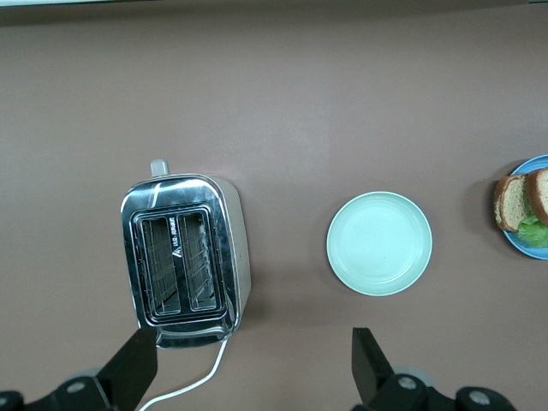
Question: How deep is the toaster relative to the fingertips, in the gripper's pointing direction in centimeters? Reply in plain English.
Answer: About 32.9 centimeters along the axis.

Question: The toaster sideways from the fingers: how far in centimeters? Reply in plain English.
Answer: I'd say 12.6 centimeters left.

